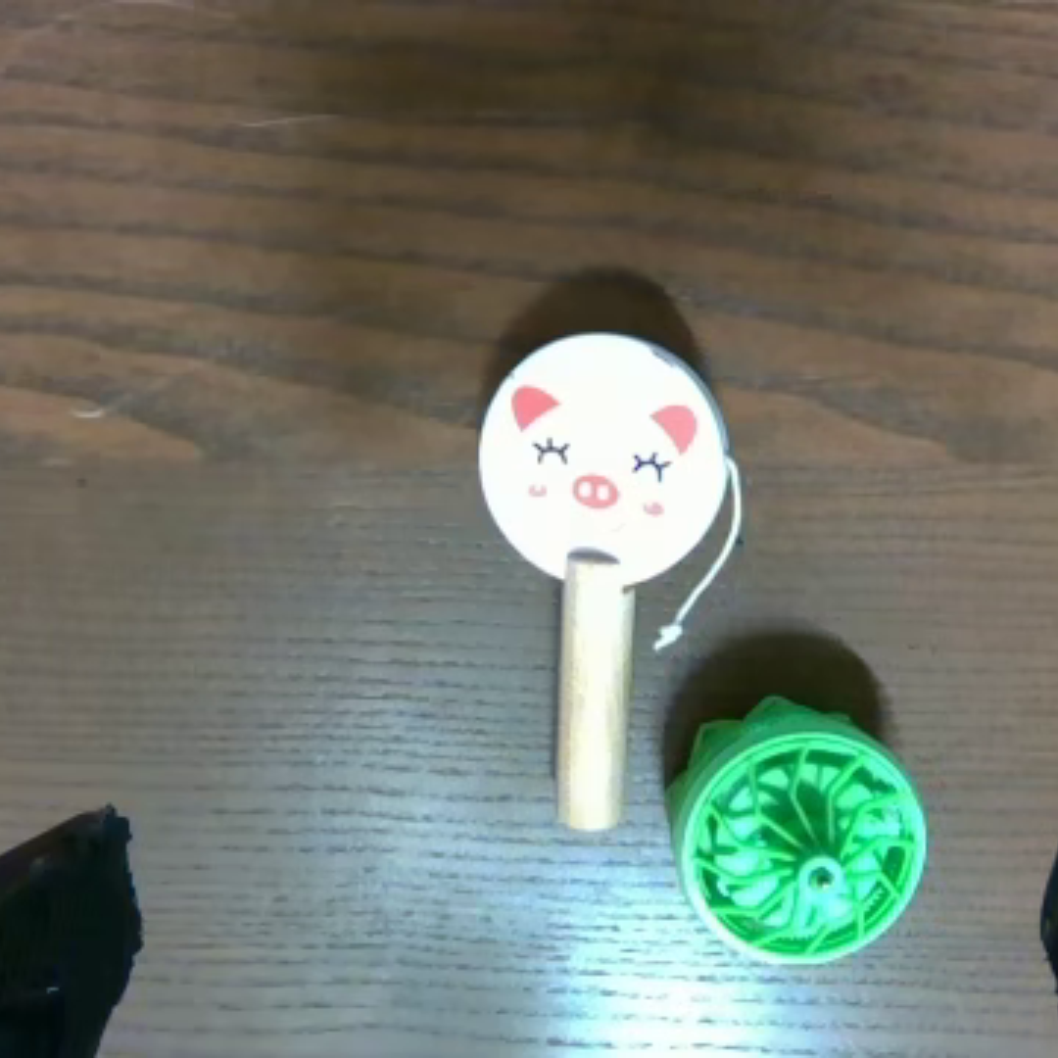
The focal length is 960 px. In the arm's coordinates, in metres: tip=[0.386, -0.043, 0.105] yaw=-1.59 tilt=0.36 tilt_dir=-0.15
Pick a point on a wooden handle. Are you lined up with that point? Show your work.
Wooden handle: pixel (601, 601)
Going straight down, the gripper lands at: (547, 630)
Gap right in the picture ≈ 0.010 m
Gap up in the picture ≈ 0.010 m
Picture right, in the arm's axes = (cos(yaw), sin(yaw)) = (cos(-1.59), sin(-1.59)) = (-0.019, -1.000)
Picture up, in the arm's axes = (-sin(yaw), cos(yaw)) = (1.000, -0.019)
Move = gap right * picture right + gap up * picture up = 0.010 * (-0.019, -1.000) + 0.010 * (1.000, -0.019) = (0.010, -0.010) m
New position = tip + move = (0.386, -0.043) + (0.010, -0.010) = (0.396, -0.053) m
Distance to move = sqrt(0.010^2 + (-0.010)^2) = 0.014 m
Lined up (within 0.02 m)? 0.014 < 0.02, so yes
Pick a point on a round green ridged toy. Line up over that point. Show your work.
Round green ridged toy: pixel (794, 809)
Going straight down, the gripper lands at: (547, 630)
Gap right in the picture ≈ 0.049 m
Gap up in the picture ≈ -0.031 m
Picture right, in the arm's axes = (cos(yaw), sin(yaw)) = (cos(-1.59), sin(-1.59)) = (-0.019, -1.000)
Picture up, in the arm's axes = (-sin(yaw), cos(yaw)) = (1.000, -0.019)
Move = gap right * picture right + gap up * picture up = 0.049 * (-0.019, -1.000) + (-0.031) * (1.000, -0.019) = (-0.032, -0.048) m
New position = tip + move = (0.386, -0.043) + (-0.032, -0.048) = (0.354, -0.091) m
Distance to move = sqrt((-0.032)^2 + (-0.048)^2) = 0.058 m
Already lined up (within 0.02 m)? 0.058 >= 0.02, so no
